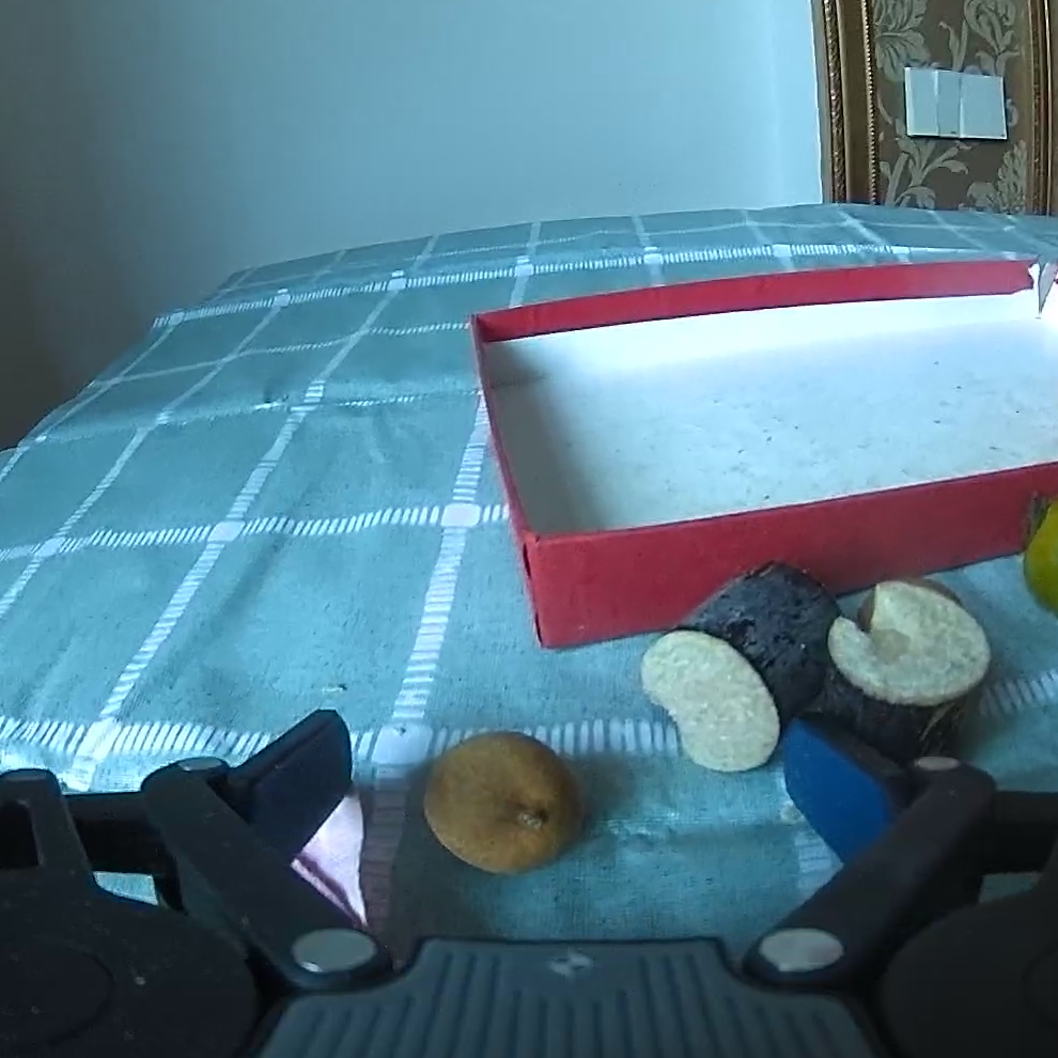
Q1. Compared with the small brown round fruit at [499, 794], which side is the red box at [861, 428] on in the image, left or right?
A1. right

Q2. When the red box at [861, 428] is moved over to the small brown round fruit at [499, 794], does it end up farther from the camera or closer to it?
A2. closer

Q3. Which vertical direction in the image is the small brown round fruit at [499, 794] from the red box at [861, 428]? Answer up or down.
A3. down

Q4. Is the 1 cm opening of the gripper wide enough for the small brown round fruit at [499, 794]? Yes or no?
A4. no

